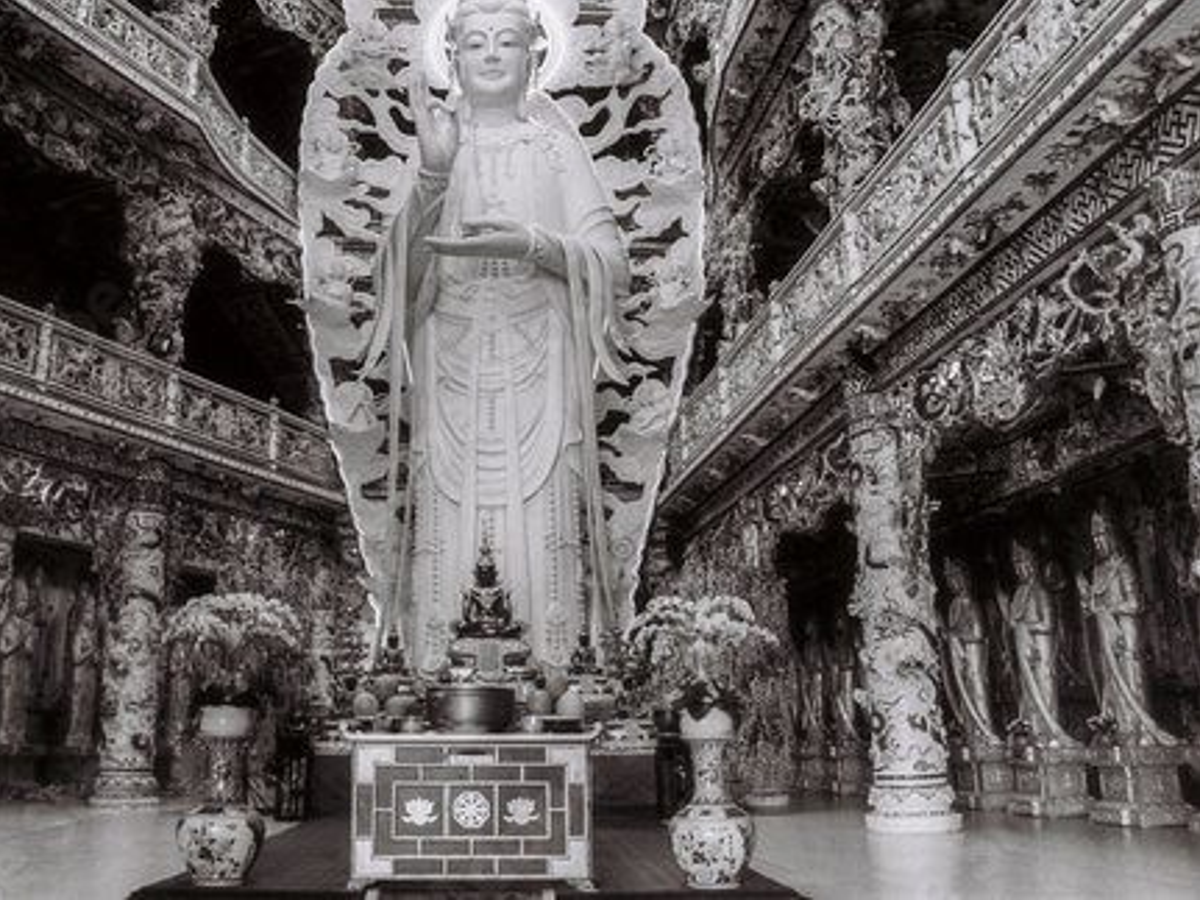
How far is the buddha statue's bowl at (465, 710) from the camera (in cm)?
447.3
